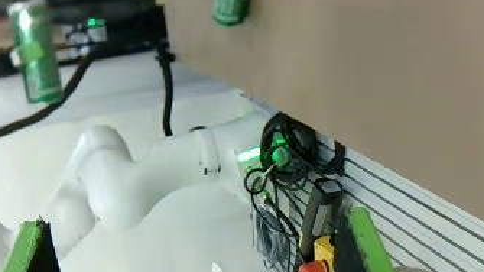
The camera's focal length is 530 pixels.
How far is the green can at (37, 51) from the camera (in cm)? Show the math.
True size: about 5.0 cm
Edges: (19, 55), (54, 48)
Size in the image = sqrt((54 - 19)^2 + (55 - 48)^2) = 36 px
Distance = focal length * true size / size in the image = 530 * 5.0 / 36 = 73.6 cm
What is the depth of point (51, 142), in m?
1.785
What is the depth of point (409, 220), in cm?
64.6
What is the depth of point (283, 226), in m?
0.956
